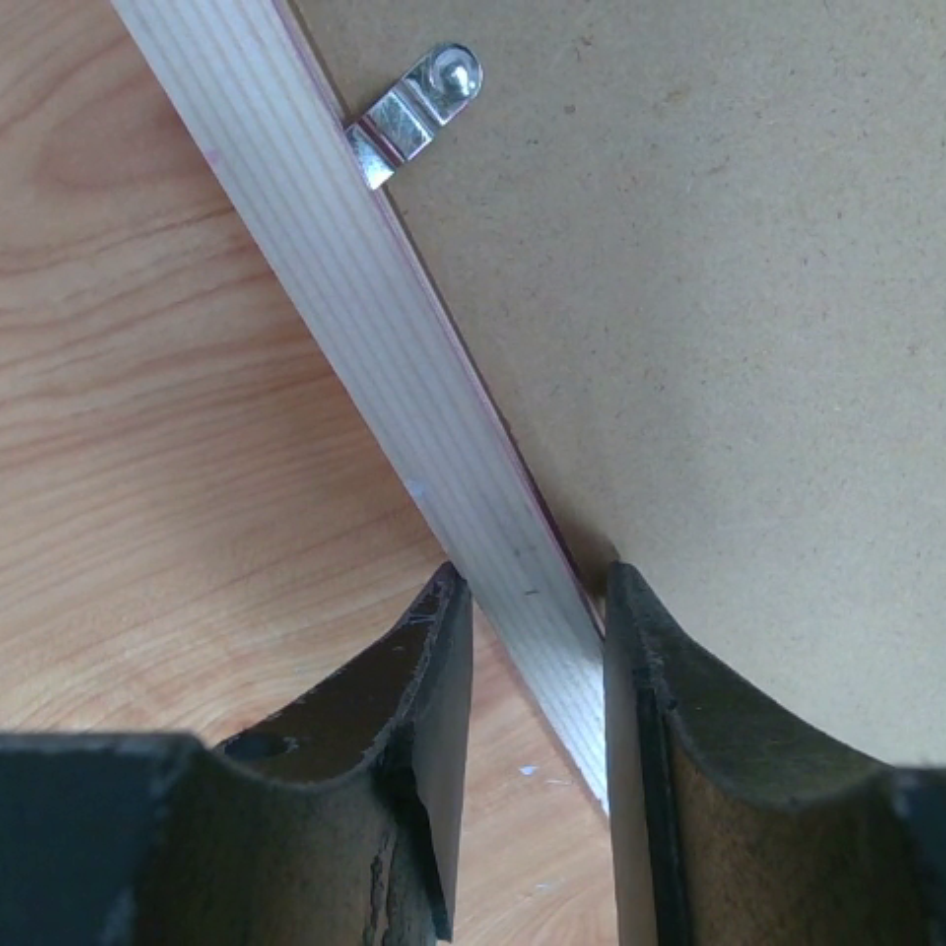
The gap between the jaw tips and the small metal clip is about 7.9 centimetres.
